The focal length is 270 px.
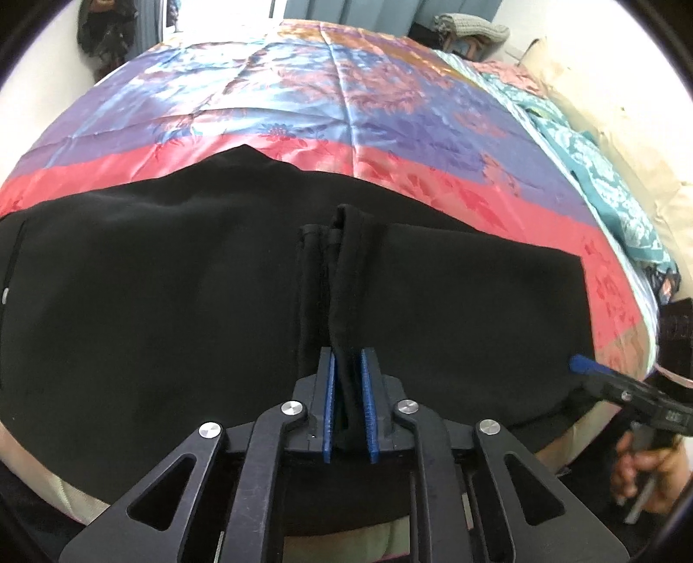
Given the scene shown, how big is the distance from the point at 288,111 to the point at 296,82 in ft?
0.42

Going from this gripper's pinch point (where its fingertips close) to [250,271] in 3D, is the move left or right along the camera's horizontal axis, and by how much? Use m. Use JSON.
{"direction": "left", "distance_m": 0.052}

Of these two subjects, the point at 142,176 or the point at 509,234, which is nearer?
the point at 142,176

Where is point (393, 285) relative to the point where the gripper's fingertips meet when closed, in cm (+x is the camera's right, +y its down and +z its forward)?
(3.1, -3.6, 3.0)

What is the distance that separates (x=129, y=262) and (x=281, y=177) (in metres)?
0.12

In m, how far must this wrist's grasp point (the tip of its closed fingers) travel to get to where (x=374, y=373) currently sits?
0.04

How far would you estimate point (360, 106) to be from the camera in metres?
0.33

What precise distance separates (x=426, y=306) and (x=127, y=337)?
6.98 inches

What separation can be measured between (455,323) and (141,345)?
187 mm

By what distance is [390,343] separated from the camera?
14.6 cm

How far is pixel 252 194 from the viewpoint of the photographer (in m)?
0.17

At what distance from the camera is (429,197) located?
0.24 meters

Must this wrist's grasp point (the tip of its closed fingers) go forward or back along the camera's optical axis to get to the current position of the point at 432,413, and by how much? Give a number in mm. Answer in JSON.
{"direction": "back", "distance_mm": 59}

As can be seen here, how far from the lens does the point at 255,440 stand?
6.1cm

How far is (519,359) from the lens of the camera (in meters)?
0.16

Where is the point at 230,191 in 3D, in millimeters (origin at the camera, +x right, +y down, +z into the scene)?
(-77, -67, 164)

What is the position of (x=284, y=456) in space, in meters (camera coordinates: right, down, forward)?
(-0.016, 0.046, 0.061)

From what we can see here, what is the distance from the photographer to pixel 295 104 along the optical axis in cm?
28.9

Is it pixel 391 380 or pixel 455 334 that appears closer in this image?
pixel 391 380

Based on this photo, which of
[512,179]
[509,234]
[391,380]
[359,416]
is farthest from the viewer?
[512,179]

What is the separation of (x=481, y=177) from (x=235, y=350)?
35.2 centimetres

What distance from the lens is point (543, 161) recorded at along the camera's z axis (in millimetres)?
470

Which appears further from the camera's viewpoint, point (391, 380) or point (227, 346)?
point (227, 346)

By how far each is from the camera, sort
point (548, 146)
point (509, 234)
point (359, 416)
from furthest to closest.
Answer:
point (548, 146) → point (509, 234) → point (359, 416)

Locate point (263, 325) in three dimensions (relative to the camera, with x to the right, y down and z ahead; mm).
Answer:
(-42, 19, 136)

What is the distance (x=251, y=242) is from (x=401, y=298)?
97 mm

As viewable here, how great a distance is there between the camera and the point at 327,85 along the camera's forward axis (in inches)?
13.58
